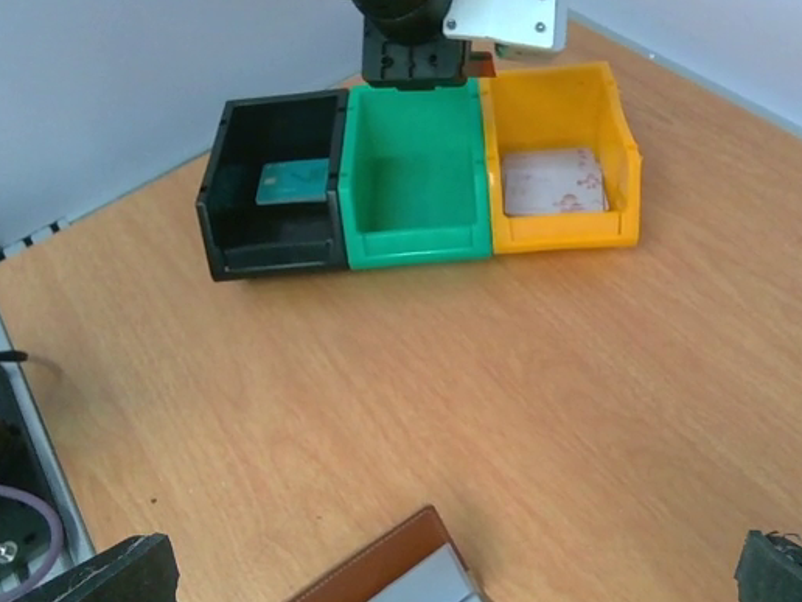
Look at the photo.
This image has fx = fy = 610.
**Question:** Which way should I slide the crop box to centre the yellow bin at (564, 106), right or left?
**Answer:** right

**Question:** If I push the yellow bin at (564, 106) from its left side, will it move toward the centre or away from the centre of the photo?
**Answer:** away from the centre

